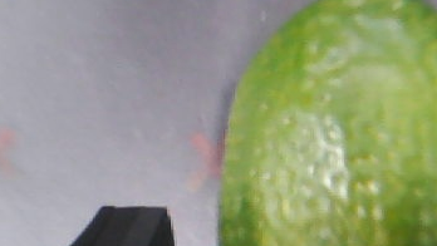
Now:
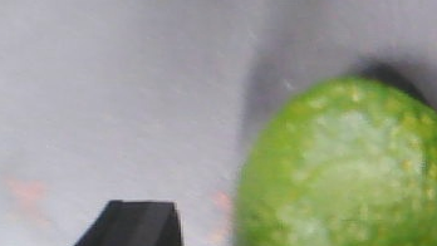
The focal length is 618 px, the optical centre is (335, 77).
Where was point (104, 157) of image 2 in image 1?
[76, 102]
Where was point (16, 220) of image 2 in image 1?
out of view
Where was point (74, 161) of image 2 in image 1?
[44, 107]
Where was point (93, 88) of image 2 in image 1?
[61, 29]
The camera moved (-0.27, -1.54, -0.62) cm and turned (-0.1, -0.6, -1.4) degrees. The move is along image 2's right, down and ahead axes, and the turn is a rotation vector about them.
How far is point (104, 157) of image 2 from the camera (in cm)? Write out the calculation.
Same point in image 1: (76, 102)
Lens distortion: small
Without the rotation = (76, 102) rotated by (0.1, 0.6, 1.4) degrees = (83, 95)
Shift in y = 95 - 157 = -62 px
Pixels from centre = 95 - 77 = 18 px
Depth = (focal length * move down - pixels from centre * move ahead) / shift = (618 * (-1.54) - 18 * (-0.62)) / (-62) = (-951.72 - (-11.16)) / (-62) = -940.56 / (-62) = 15.2 cm
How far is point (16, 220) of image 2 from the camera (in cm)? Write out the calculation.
Same point in image 1: out of view, so can't triangulate
Depth ~ 15.8 cm
